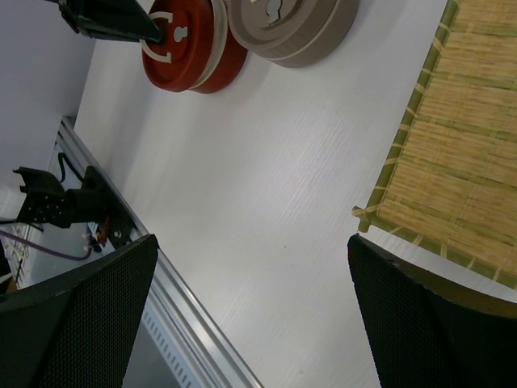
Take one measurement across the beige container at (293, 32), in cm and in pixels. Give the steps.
Actual span ≈ 10.9 cm
Edges: (233, 33), (346, 33)
Apparent span = 346 − 233 = 113 px
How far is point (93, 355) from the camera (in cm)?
9.2
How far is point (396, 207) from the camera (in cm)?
25.9
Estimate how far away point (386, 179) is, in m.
0.264
